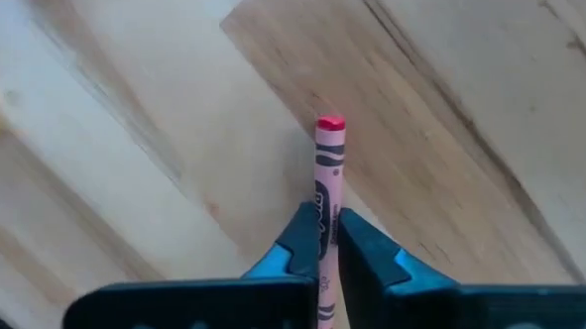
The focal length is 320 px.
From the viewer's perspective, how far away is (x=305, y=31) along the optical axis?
94 millimetres

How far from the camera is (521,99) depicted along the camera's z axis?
90mm

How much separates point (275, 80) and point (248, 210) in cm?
4.8

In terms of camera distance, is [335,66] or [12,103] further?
[12,103]

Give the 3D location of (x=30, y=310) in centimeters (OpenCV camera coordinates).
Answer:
(-12.8, 7.2, 16.0)

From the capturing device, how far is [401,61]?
0.302 ft

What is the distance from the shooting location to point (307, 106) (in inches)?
3.99

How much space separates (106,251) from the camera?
13.8 cm

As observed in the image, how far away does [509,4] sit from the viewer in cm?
8.2

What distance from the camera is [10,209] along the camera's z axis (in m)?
0.139

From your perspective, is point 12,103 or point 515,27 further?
point 12,103

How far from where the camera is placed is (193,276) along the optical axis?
0.135 metres

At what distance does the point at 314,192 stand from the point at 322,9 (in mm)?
58

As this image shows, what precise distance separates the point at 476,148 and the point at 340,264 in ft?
0.180

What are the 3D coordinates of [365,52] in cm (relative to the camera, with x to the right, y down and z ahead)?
(2.1, -3.3, 9.3)

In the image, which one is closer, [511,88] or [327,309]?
[511,88]

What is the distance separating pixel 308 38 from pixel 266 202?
0.057 metres

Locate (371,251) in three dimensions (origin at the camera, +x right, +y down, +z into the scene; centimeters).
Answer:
(1.8, 2.0, 7.3)

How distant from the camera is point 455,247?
0.110 metres

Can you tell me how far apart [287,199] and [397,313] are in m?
0.066

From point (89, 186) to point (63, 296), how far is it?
0.065 m
